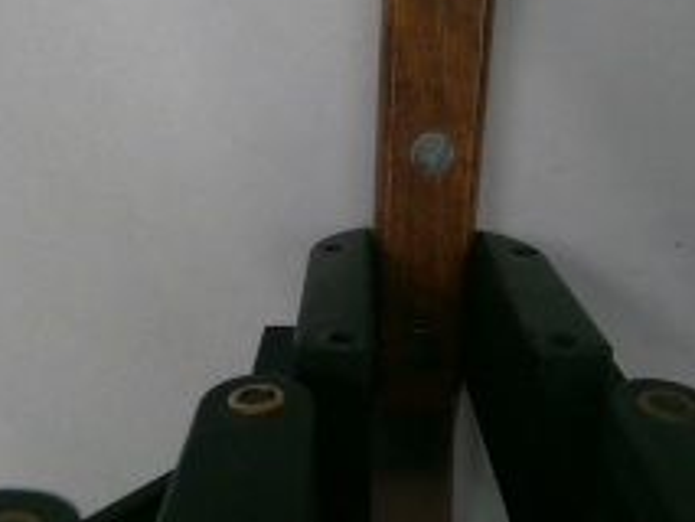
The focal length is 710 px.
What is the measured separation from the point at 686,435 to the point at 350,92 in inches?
2.54

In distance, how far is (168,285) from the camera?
0.109 meters

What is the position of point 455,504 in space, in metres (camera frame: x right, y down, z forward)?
(0.014, 0.032, 0.095)

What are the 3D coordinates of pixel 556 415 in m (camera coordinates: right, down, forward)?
(0.020, 0.015, 0.069)

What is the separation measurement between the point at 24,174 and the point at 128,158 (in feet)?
0.054

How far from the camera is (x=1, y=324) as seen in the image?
0.364ft

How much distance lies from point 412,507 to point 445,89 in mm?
53

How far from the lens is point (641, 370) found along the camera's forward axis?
107 mm

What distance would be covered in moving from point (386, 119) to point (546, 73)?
33 mm

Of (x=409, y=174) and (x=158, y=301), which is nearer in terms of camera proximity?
(x=409, y=174)

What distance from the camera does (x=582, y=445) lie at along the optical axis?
0.230 ft

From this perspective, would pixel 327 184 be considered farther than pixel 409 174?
Yes

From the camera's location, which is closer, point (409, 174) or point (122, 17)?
point (409, 174)

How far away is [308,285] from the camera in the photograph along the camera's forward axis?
0.080 metres

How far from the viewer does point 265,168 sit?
0.346 ft

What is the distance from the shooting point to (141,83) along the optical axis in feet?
0.343

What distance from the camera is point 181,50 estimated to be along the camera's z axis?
0.340ft

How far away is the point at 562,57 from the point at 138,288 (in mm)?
72

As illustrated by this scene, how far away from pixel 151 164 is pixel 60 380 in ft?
0.121

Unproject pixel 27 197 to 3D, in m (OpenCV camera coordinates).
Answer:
(-0.049, -0.010, 0.108)

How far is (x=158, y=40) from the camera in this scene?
0.104 m
